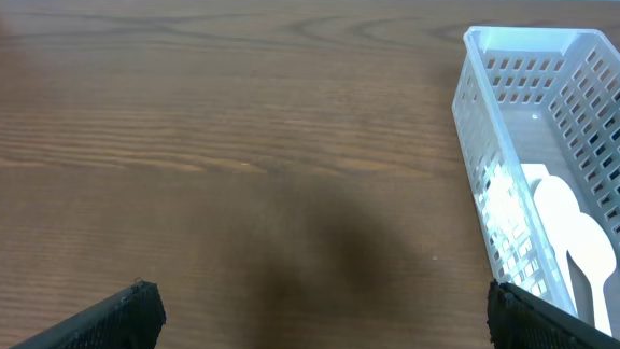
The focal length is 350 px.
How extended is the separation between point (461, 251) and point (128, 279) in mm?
273

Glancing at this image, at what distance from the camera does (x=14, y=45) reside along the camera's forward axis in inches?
18.68

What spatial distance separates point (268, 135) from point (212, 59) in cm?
15.4

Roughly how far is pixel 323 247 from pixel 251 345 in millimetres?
93

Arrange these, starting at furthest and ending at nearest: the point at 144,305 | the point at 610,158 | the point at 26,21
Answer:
the point at 26,21 → the point at 610,158 → the point at 144,305

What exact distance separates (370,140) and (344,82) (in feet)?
0.315

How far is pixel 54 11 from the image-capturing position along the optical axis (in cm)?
52.5

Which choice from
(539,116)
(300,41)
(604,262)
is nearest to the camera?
(604,262)

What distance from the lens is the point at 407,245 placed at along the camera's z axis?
0.293 metres

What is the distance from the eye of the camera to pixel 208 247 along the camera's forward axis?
11.68 inches

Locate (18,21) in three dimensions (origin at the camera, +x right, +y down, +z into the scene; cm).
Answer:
(-41.3, -21.8, 51.0)

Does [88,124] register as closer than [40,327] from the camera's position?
No

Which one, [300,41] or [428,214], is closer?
[428,214]

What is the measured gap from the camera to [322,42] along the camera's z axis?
0.469 meters

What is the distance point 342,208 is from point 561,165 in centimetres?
22.6

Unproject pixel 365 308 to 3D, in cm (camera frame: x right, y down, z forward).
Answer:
(4.2, 10.2, 26.3)

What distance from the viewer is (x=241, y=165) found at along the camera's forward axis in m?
0.347

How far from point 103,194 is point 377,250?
25.6cm

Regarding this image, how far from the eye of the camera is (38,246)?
30.0cm

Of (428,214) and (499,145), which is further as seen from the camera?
(428,214)

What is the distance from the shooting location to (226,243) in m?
0.298

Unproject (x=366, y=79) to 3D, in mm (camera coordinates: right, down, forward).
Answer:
(69, -115, 422)

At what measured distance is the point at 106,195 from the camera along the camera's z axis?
1.082 feet
